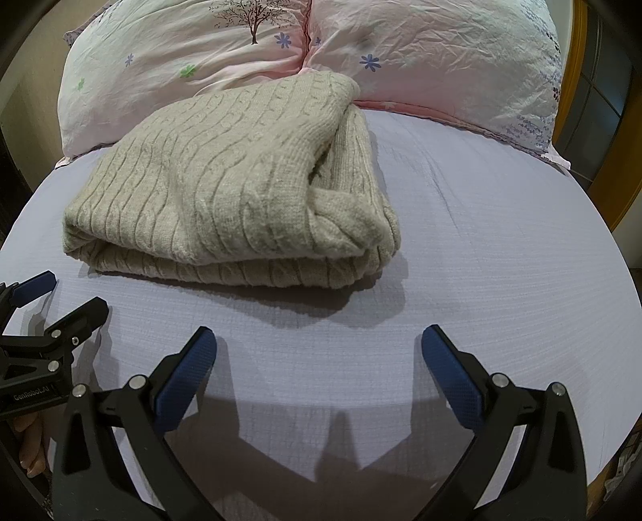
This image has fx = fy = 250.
Please verify whether the lens is less than 40mm from the spot at pixel (218, 246). nope
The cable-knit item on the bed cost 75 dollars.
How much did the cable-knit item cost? The cable-knit item cost 75 dollars.
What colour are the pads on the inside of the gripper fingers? Dark blue
Depth estimate for the spot at pixel (255, 375), please. Report lengths in mm. Roughly is fine. Reply in plain English. Relative to the camera, the spot at pixel (255, 375) sits at a depth of 107mm.
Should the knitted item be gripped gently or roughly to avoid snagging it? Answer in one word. Gently
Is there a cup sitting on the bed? No, there is no cup on the bed.
How far is the sheet seen at (502, 241) from me, looking through this camera in mm? Roughly is fine. Reply in plain English. The camera sees the sheet seen at (502, 241) at a depth of 163mm.
Along the viewing direction, how far away is the spot at pixel (399, 211) in mm? Roughly is fine. Reply in plain English. The distance from the camera to the spot at pixel (399, 211) is 174mm.
